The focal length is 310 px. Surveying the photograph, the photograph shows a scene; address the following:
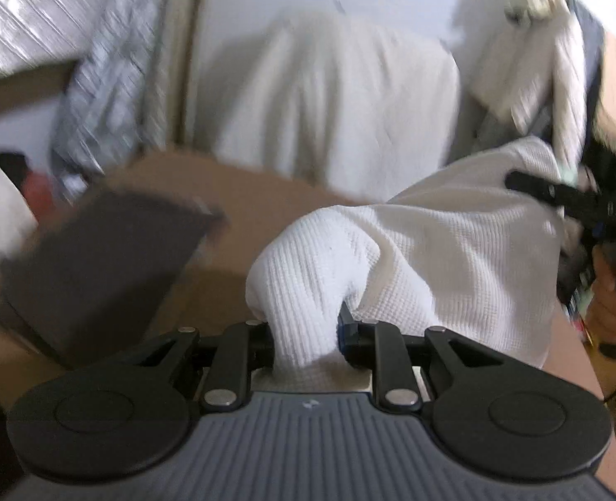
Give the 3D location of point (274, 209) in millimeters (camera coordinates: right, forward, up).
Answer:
(-85, 779, 102)

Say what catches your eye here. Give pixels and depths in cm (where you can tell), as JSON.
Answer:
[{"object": "folded dark garment", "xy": [98, 265]}, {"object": "white waffle-knit garment", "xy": [438, 245]}, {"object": "brown worktop", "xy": [247, 195], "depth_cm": 80.7}, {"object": "pale cream coat", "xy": [338, 103], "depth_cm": 86.6}]

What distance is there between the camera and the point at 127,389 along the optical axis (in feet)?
0.20

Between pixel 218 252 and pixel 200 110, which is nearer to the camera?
pixel 218 252

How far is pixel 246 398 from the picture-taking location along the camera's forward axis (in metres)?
0.07

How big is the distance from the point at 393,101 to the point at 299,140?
13.20 inches

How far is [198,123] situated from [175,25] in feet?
1.70

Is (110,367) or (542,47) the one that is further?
(542,47)

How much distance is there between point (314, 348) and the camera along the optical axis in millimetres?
103

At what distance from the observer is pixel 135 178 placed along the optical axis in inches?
28.64

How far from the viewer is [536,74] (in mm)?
769

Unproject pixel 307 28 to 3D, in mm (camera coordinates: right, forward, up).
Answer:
(-3, 837, 726)

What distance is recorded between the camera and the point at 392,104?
90.8cm

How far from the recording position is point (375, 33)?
826mm

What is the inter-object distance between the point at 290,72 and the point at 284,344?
1001mm

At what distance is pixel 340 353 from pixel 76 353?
31.1 cm

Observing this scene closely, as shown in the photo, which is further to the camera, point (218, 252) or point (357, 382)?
point (218, 252)

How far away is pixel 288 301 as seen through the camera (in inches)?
4.28
